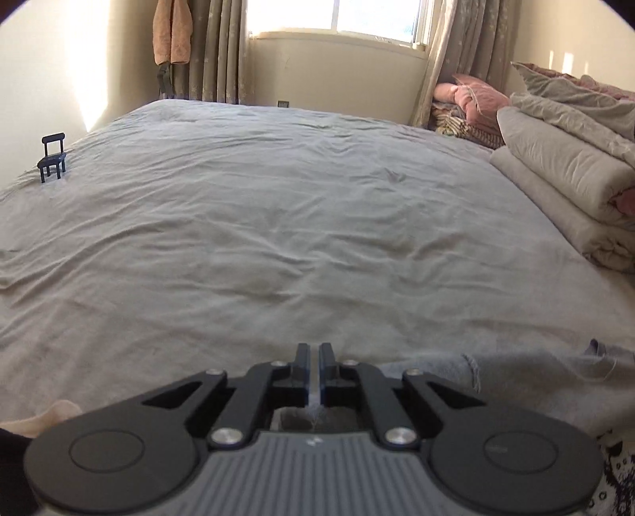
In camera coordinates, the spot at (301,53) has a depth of 66.5in.
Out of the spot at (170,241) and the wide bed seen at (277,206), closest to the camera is the spot at (170,241).
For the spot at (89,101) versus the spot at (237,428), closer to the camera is the spot at (237,428).
